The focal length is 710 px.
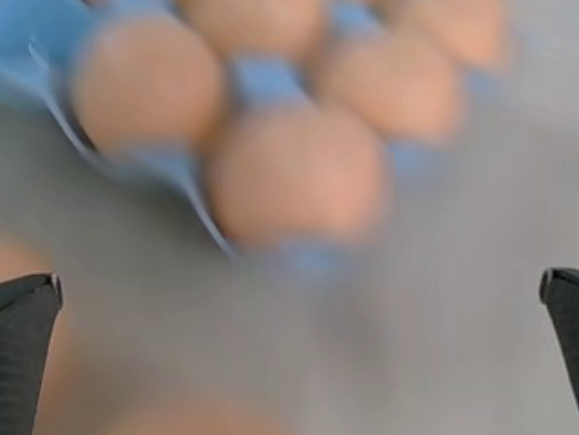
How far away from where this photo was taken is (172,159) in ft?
0.587

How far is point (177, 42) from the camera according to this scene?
0.185 meters

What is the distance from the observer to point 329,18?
219 millimetres

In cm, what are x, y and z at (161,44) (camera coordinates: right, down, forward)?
(-3.3, -4.4, 18.3)

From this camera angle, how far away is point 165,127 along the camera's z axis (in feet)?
0.586

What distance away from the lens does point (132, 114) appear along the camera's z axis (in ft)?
0.582

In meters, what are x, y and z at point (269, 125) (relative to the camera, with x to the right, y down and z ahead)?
(-0.005, -0.023, 0.177)

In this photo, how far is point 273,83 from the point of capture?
188 mm

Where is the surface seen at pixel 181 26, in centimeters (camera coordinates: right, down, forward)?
(-2.9, -5.2, 19.3)

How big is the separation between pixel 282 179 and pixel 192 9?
72mm

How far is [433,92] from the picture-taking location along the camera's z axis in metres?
0.204

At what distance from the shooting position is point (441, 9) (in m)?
0.239

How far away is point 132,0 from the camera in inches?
7.97
